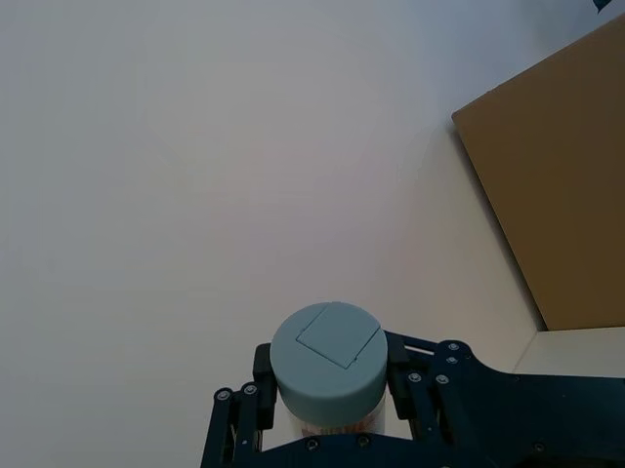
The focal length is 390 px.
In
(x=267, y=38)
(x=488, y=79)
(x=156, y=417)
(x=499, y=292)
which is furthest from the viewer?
(x=488, y=79)

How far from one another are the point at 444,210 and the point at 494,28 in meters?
0.783

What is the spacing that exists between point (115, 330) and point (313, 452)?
308mm

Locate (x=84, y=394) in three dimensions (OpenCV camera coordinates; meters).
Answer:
(-0.203, 0.147, 0.337)

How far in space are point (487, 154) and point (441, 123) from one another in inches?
4.65

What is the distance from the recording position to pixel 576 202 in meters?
0.742

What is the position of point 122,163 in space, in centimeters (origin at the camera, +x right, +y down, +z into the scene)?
(-20.2, -6.8, 40.3)

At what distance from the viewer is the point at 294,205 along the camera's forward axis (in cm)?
53.6

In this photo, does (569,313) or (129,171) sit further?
(569,313)

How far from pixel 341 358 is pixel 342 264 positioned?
401mm

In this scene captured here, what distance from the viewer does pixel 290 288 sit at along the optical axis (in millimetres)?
499

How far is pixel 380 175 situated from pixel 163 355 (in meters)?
0.443

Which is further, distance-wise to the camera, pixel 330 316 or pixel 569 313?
pixel 569 313

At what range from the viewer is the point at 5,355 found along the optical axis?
0.312m

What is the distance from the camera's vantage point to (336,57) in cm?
64.3

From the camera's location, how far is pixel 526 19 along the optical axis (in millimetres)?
1415

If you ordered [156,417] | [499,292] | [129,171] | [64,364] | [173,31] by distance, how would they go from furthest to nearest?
[499,292] → [173,31] → [129,171] → [156,417] → [64,364]

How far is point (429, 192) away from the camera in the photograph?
748 millimetres

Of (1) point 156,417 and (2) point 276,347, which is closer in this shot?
(2) point 276,347

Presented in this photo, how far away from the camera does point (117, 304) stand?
372mm

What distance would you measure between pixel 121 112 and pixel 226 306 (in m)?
0.241

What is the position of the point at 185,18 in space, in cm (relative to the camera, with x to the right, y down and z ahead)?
(-16.0, -26.1, 47.3)

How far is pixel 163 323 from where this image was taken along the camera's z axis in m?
0.393
